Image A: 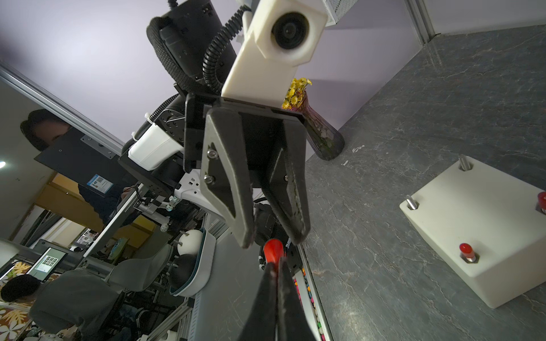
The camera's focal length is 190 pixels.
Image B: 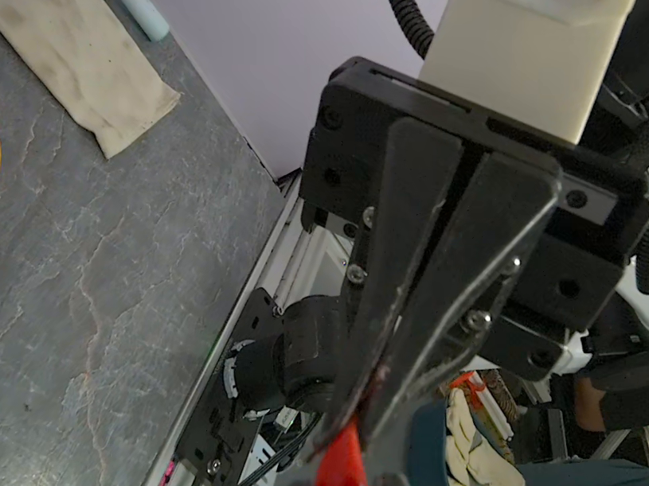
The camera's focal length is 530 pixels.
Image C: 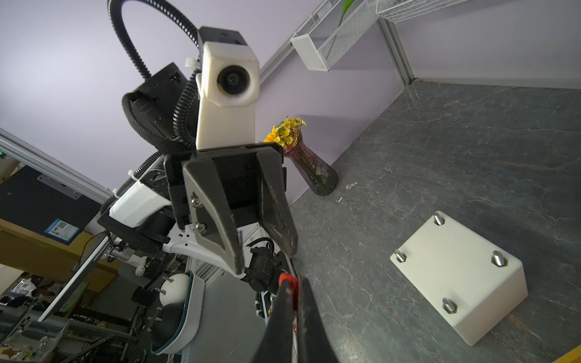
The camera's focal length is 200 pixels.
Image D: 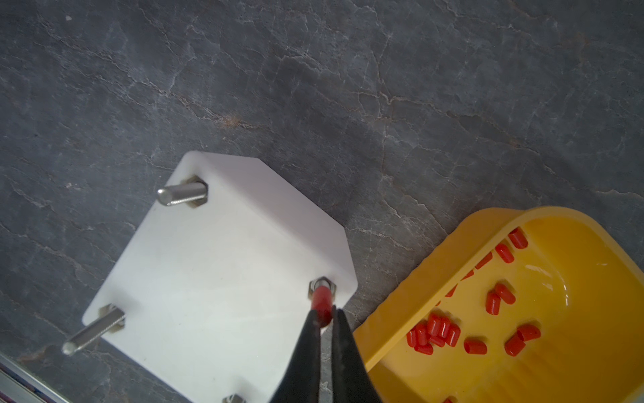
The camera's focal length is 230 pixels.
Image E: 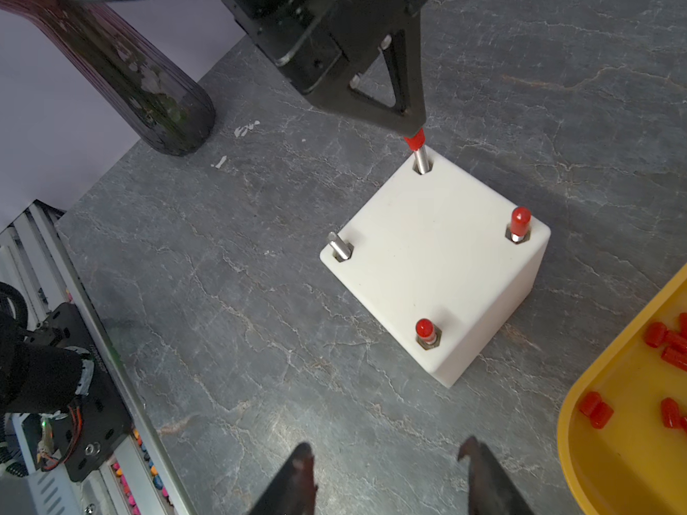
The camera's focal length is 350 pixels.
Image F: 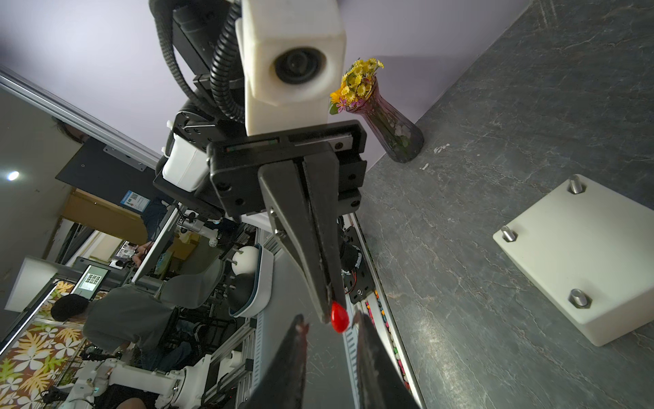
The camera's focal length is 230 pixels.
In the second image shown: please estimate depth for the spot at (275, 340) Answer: approximately 51.1 cm
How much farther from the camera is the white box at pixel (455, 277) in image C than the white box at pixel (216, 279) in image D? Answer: 15.2 cm
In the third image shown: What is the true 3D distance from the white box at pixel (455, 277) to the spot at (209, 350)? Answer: approximately 70.4 cm
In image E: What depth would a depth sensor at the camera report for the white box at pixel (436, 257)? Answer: approximately 21.1 cm
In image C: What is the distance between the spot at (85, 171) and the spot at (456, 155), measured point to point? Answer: approximately 101.4 cm
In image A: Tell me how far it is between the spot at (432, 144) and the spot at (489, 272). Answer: approximately 30.1 cm
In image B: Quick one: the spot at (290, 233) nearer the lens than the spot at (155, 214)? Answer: no
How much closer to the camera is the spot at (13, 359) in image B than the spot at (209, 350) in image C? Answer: 25.4 cm
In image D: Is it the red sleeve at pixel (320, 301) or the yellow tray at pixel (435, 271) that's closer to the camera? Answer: the red sleeve
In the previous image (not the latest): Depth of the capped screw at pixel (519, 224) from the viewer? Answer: approximately 18.5 cm
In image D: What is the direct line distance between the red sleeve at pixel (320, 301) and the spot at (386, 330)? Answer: approximately 11.1 cm
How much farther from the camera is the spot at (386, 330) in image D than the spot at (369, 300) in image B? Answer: 7.4 cm
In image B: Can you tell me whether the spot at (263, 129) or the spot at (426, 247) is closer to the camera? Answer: the spot at (426, 247)
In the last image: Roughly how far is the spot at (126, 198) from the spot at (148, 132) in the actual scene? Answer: approximately 25.7 cm
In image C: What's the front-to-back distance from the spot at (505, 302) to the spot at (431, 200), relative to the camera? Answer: approximately 18.7 cm
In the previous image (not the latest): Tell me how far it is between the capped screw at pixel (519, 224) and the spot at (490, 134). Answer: approximately 20.9 cm
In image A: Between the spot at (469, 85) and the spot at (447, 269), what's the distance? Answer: approximately 39.7 cm
